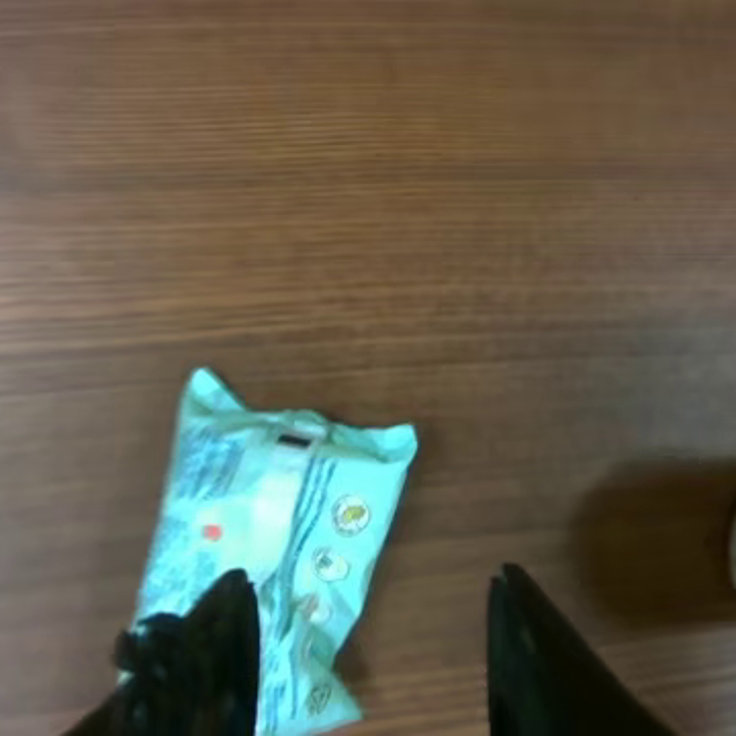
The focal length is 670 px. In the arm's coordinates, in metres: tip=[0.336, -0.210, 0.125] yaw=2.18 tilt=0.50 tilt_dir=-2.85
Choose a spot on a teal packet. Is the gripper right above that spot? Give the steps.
Teal packet: at (283, 477)
Where the gripper would land: (312, 485)
Error right in the picture ≈ -0.009 m
Error up in the picture ≈ 0.003 m
Picture right, in the arm's axes = (cos(yaw), sin(yaw)) = (cos(2.18), sin(2.18)) = (-0.572, 0.820)
Picture up, in the arm's axes = (-sin(yaw), cos(yaw)) = (-0.820, -0.572)
Move = error right * picture right + error up * picture up = -0.009 * (-0.572, 0.820) + 0.003 * (-0.820, -0.572) = (0.003, -0.009) m
Goal = tip + move = (0.336, -0.210) + (0.003, -0.009) = (0.339, -0.219) m
Distance to move = sqrt(0.003^2 + (-0.009)^2) = 0.009 m
Lined up (within 0.02 m)? 0.009 < 0.02, so yes
